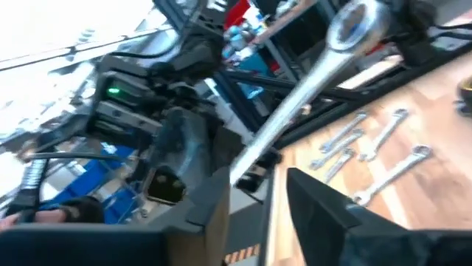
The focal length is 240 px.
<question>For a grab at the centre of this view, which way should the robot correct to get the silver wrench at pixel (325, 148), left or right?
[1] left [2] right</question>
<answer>[2]</answer>
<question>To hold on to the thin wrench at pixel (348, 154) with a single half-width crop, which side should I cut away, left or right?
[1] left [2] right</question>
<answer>[1]</answer>
